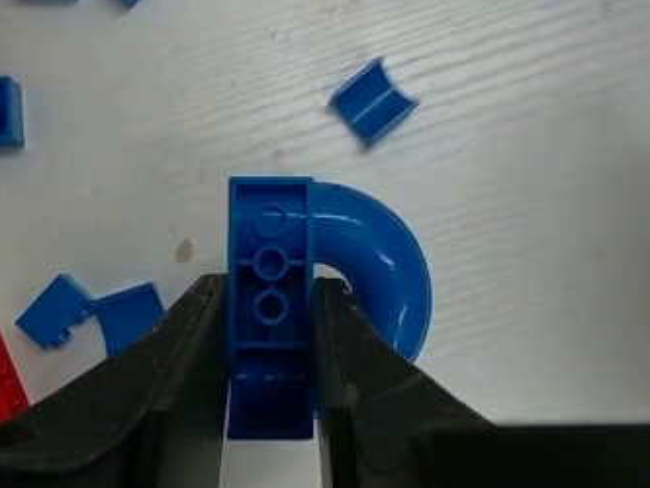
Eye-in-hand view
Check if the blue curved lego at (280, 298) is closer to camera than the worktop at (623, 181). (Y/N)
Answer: Y
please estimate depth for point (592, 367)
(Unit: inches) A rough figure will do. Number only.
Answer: 8
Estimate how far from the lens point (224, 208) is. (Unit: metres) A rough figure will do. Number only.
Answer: 0.19
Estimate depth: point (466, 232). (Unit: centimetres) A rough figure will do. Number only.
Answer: 20
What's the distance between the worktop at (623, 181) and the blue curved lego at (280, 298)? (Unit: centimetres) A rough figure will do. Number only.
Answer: 11
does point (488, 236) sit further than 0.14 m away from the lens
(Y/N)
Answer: Y
